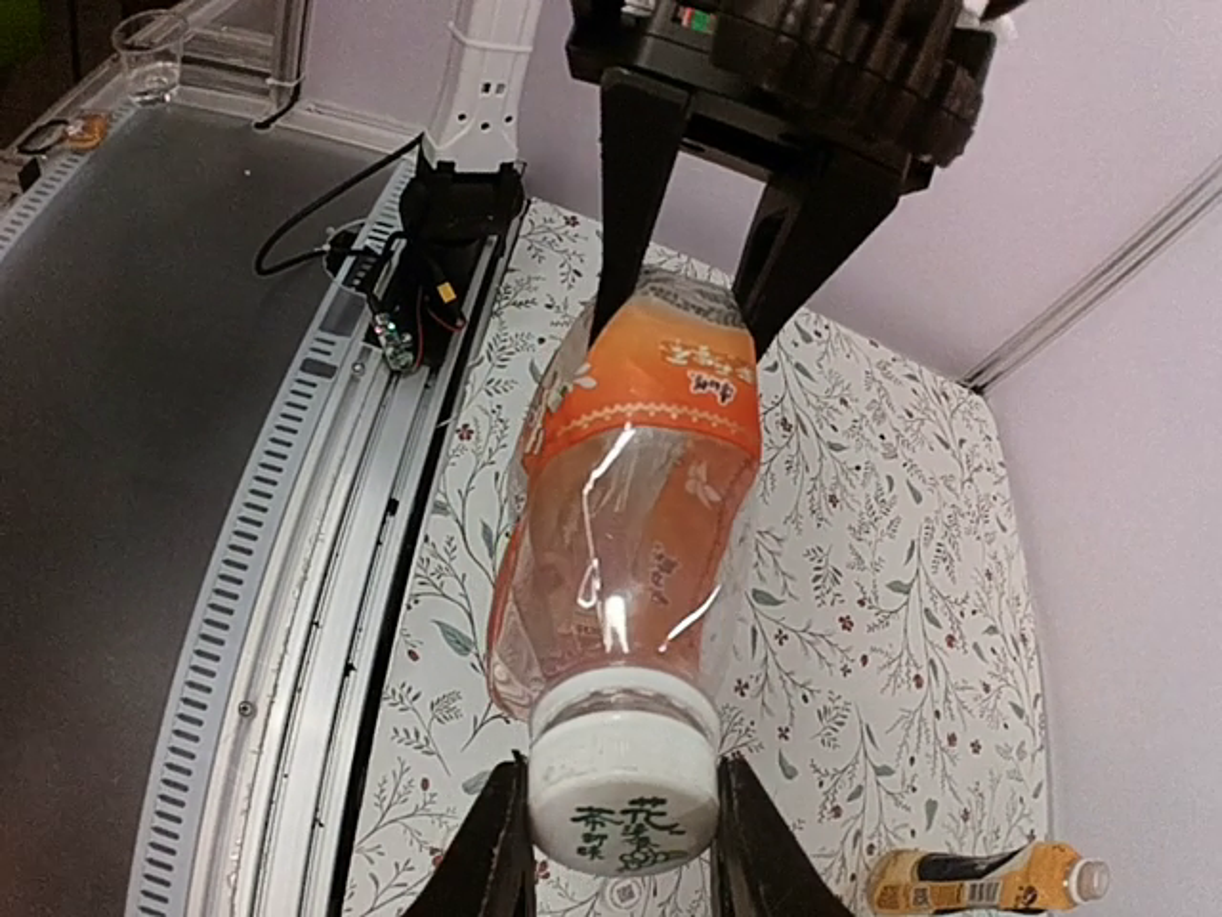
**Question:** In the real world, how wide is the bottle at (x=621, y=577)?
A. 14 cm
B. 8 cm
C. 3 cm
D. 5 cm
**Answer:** D

